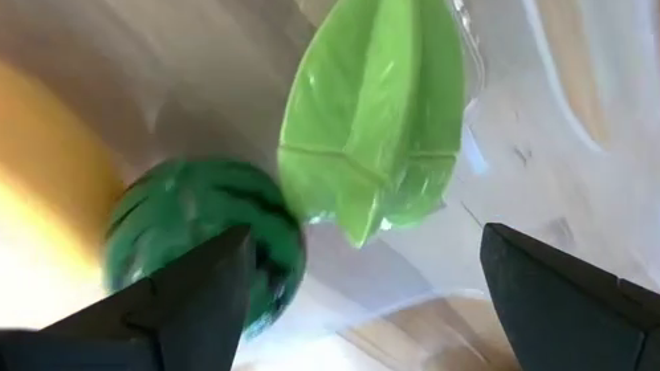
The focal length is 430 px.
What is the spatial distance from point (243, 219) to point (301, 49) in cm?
5.5

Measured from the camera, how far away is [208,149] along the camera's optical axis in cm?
15.7

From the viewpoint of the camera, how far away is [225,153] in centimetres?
15.9

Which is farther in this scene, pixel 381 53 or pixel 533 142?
pixel 533 142

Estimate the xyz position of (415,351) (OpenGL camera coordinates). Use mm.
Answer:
(59, -114, -295)

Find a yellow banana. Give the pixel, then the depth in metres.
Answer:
(3, 139), 0.110 metres

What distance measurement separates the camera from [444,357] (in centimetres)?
30.4

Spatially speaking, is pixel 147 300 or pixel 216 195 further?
pixel 216 195

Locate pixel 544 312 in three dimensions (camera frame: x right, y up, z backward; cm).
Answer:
(4.1, -2.4, -8.1)

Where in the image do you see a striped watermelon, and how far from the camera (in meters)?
(198, 227), 0.114 meters

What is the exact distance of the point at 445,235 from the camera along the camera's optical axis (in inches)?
8.01

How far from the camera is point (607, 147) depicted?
17.0 cm

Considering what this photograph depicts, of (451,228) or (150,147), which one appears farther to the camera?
(451,228)

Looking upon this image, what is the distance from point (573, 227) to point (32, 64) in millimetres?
229

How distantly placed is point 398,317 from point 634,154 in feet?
0.497

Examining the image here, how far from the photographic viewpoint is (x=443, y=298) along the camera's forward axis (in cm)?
24.7

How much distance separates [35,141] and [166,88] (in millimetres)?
40

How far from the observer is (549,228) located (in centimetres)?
20.5

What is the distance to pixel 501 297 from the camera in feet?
0.319
